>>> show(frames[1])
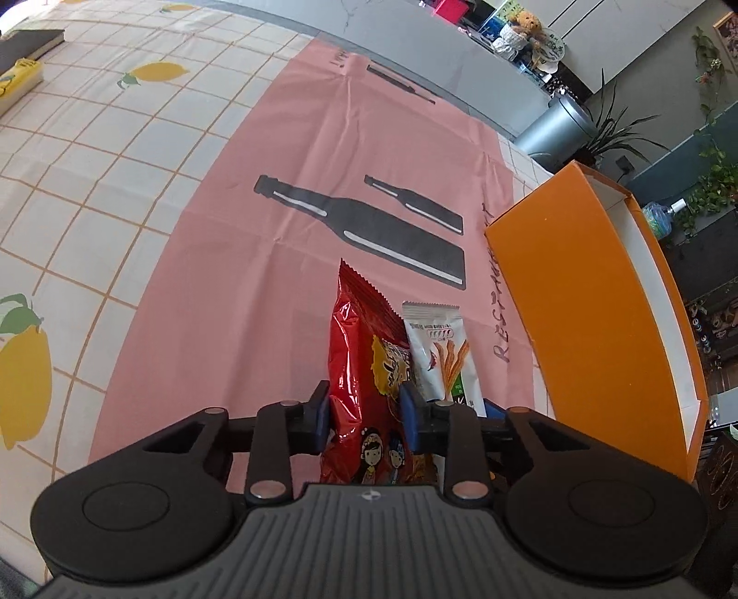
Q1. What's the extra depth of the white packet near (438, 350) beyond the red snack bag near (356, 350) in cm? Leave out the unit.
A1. 6.0

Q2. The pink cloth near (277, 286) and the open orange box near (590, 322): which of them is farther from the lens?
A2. open orange box

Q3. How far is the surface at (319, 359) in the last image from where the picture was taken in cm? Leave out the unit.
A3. 19.2

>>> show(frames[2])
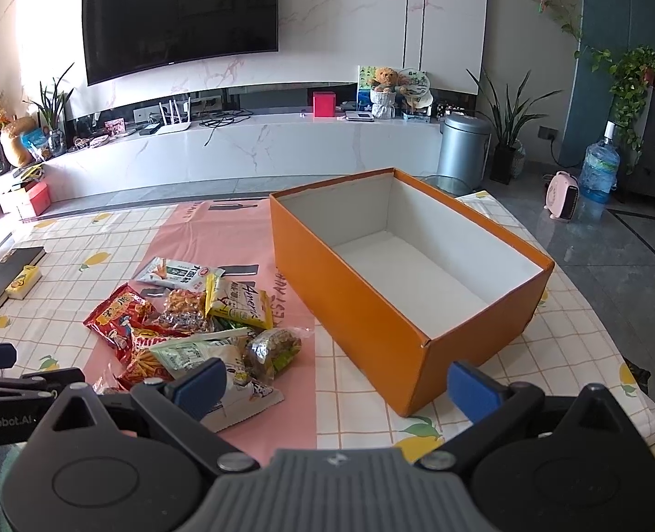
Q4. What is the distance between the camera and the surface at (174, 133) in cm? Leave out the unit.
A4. 166.8

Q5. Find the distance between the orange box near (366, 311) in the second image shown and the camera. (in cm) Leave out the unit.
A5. 30.8

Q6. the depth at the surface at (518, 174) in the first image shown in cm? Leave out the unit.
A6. 41.6

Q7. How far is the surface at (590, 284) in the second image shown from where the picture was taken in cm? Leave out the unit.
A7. 111.7

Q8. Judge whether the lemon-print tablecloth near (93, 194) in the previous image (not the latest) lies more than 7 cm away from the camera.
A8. Yes

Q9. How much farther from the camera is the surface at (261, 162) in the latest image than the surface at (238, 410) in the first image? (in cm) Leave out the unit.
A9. 165.6

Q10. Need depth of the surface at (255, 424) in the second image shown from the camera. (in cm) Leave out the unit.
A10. 30.5

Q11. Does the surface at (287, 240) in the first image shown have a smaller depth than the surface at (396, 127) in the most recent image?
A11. Yes

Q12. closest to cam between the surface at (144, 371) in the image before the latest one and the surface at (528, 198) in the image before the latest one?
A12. surface at (144, 371) in the image before the latest one

